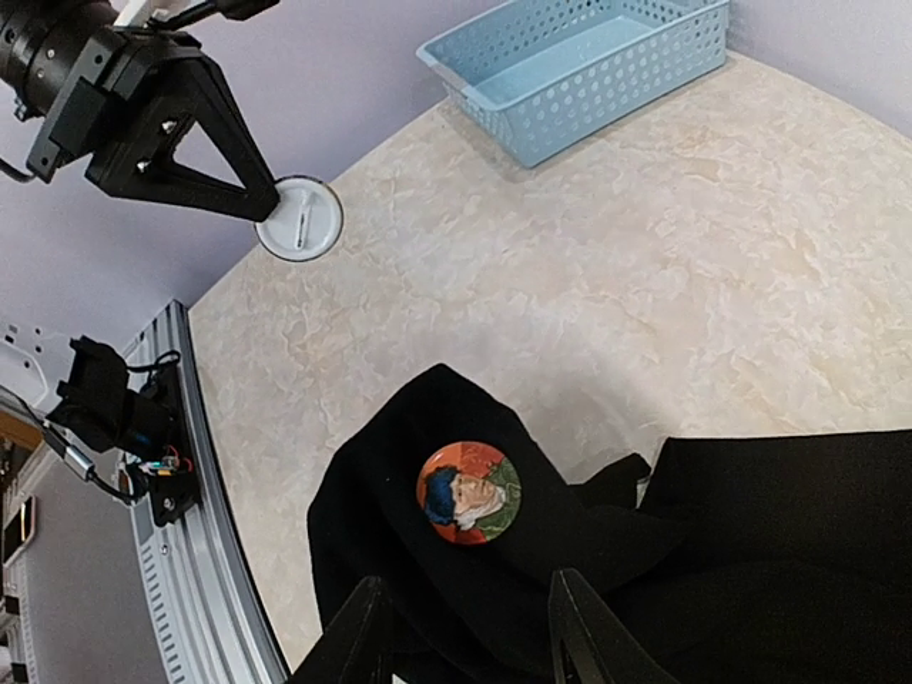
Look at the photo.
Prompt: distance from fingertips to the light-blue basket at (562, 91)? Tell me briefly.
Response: 400 millimetres, roughly.

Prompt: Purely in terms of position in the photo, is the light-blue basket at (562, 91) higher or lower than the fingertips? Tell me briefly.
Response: In the photo, the light-blue basket at (562, 91) appears higher than the fingertips.

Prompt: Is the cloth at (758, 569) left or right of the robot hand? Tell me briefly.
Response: Right, that's it.

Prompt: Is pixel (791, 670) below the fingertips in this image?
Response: Yes.

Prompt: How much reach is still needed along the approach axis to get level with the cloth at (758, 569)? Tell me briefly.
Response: Roughly 70 millimetres.

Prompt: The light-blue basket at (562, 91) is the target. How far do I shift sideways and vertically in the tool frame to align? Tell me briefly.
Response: The gripper should go 89 millimetres right and 127 millimetres up.

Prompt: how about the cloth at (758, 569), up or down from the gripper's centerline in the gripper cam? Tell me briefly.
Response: Shift down, then it points at the cloth at (758, 569).

